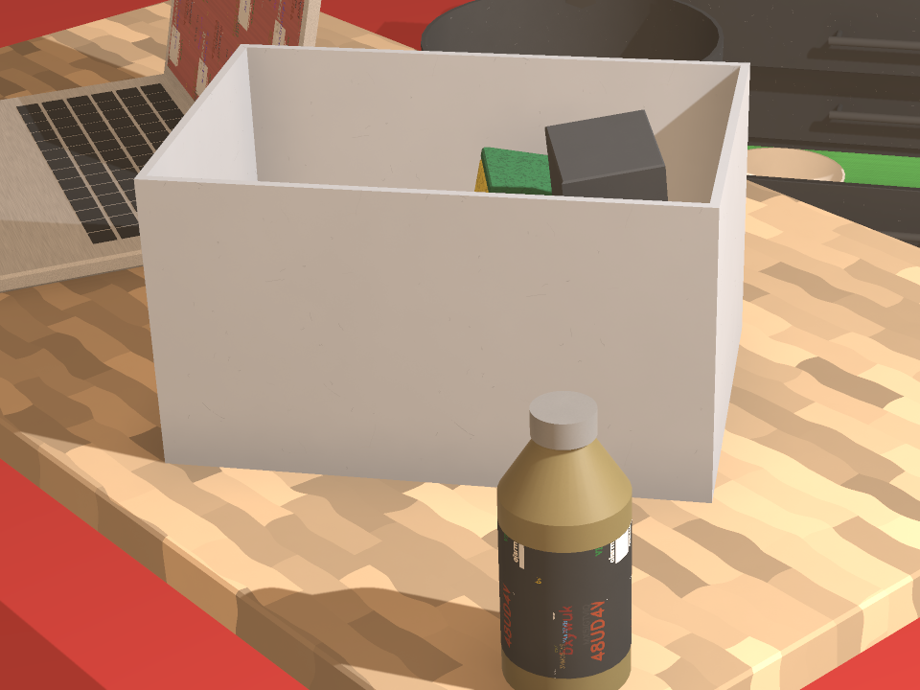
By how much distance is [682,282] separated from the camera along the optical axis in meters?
1.104

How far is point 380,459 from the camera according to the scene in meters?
1.187

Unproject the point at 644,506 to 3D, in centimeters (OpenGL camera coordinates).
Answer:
(9.7, -8.5, -116.0)

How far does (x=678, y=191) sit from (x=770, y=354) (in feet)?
0.363

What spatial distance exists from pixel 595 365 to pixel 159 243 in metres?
0.235

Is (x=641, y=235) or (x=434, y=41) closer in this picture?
(x=641, y=235)

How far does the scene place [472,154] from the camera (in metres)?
1.308

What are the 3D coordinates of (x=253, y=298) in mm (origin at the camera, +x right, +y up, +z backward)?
(-108, 24, -1156)

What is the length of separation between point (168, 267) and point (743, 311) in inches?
15.01

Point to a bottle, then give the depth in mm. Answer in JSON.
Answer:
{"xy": [564, 555], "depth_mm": 974}

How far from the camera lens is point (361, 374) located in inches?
45.85

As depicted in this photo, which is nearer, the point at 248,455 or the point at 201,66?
the point at 248,455

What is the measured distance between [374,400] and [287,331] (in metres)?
0.059

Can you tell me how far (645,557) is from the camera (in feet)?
3.667

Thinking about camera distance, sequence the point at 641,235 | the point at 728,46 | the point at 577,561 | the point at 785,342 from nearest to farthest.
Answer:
the point at 577,561 → the point at 641,235 → the point at 785,342 → the point at 728,46

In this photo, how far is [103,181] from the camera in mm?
1529

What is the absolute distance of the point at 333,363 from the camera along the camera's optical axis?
3.822 ft

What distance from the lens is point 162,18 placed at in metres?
1.863
